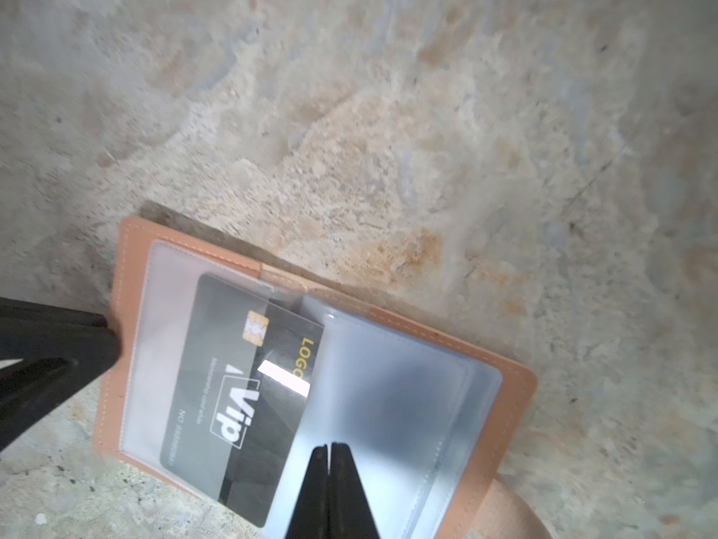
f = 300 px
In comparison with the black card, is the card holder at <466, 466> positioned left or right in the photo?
right
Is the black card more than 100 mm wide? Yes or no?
no
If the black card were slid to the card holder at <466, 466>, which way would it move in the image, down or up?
down
